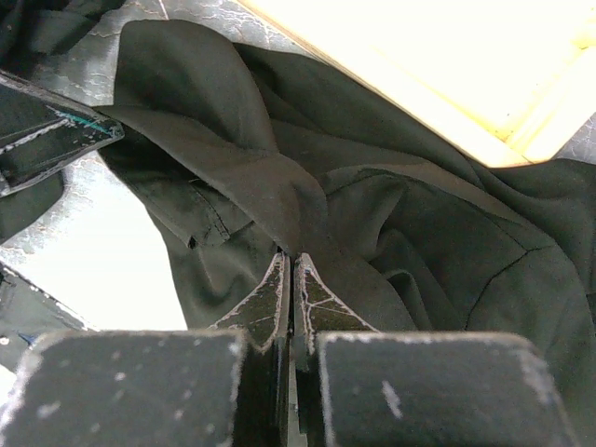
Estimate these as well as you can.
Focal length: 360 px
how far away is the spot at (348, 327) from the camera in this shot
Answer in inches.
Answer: 3.1
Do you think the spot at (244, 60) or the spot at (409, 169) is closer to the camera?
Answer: spot at (409, 169)
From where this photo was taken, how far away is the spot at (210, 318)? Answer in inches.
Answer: 10.3
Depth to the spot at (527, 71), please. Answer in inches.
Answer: 9.6
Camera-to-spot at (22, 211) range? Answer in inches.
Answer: 12.8
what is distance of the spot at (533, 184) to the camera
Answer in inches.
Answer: 8.4
